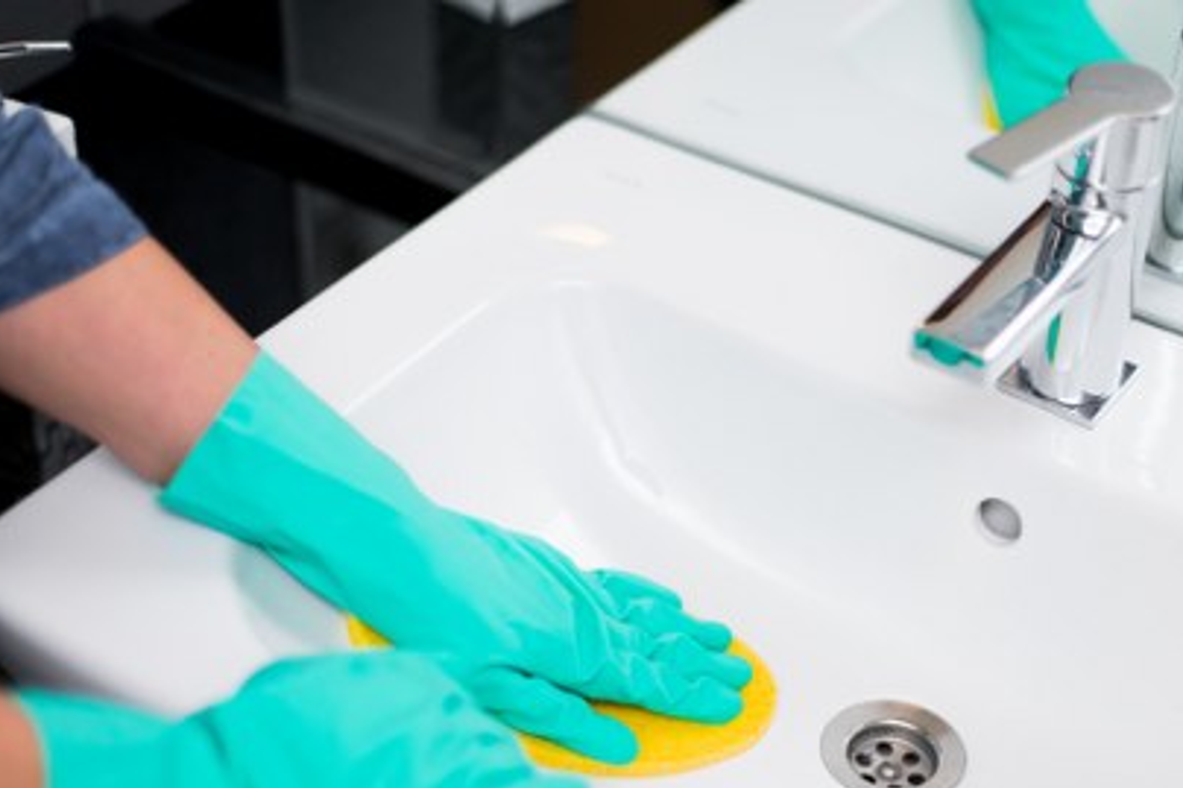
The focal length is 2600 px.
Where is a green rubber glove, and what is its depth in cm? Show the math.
Pixel: (449, 575)
Edges: (203, 440), (718, 722)
Span in the image = sqrt((718 - 203)**2 + (722 - 440)**2) = 587 px
Physical span ~ 24.9 cm
Distance = focal length * physical span / span in the image = 2600 * 24.9 / 587 = 110.3 cm
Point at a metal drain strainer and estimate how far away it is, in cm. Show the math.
Pixel: (894, 751)
Edges: (824, 739), (961, 766)
Span in the image = sqrt((961 - 824)**2 + (766 - 739)**2) = 140 px
Physical span ~ 6.4 cm
Distance = focal length * physical span / span in the image = 2600 * 6.4 / 140 = 118.9 cm
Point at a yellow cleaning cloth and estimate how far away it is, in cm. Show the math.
Pixel: (651, 727)
Edges: (349, 640), (759, 739)
Span in the image = sqrt((759 - 349)**2 + (739 - 640)**2) = 422 px
Physical span ~ 18.7 cm
Distance = focal length * physical span / span in the image = 2600 * 18.7 / 422 = 115.2 cm
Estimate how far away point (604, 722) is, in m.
1.128
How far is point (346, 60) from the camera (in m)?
1.457
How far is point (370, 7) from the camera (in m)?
1.477
